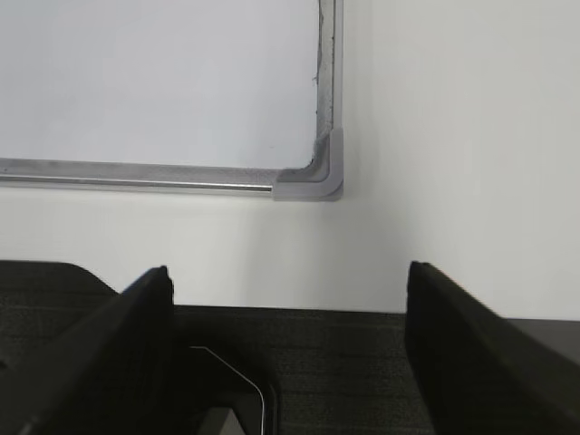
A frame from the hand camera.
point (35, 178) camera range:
0.29 m
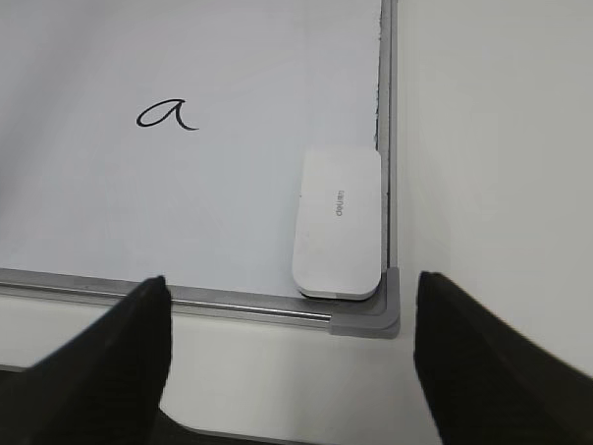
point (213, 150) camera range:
0.42 m
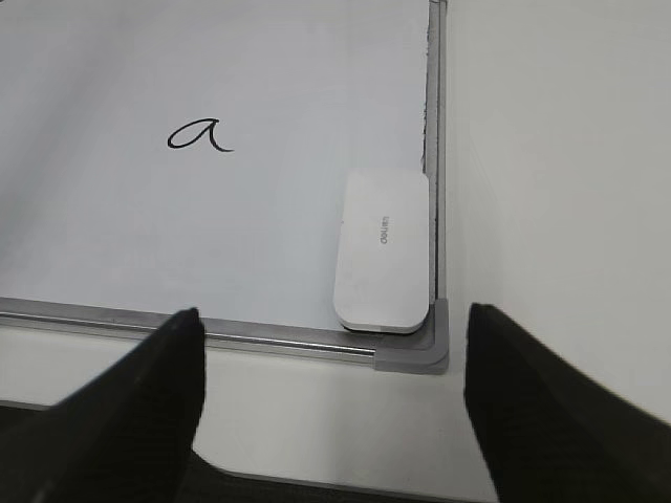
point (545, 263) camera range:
0.36 m
